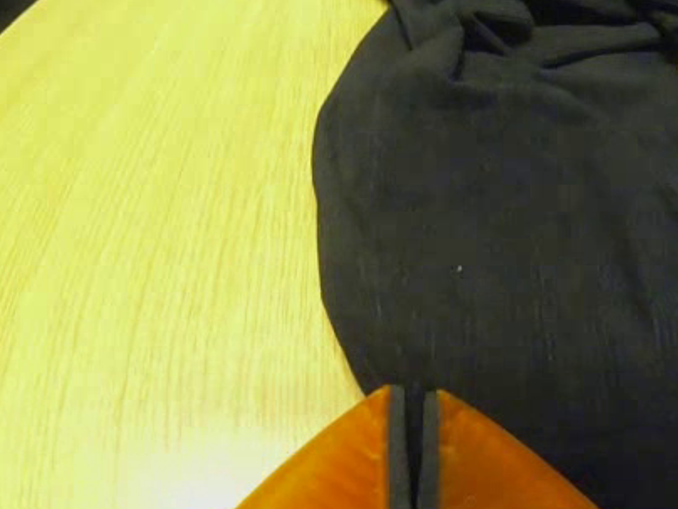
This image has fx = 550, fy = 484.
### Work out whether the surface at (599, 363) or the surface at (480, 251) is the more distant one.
The surface at (480, 251)

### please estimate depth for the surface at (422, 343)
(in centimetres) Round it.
15cm

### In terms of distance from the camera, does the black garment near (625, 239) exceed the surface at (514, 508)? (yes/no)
Yes

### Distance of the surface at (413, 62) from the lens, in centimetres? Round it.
22cm

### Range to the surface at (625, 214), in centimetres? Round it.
17cm

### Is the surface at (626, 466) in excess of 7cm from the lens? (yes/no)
Yes

